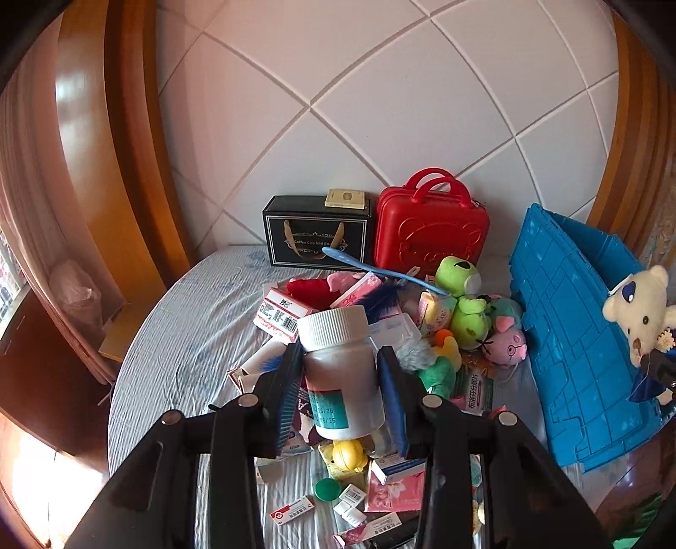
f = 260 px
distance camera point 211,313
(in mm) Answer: ~607 millimeters
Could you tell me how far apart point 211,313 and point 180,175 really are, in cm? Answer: ~46.4 centimeters
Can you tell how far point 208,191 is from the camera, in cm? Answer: ~71.2 centimeters
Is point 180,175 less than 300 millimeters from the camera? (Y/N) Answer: N
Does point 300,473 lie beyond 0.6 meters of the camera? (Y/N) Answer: N
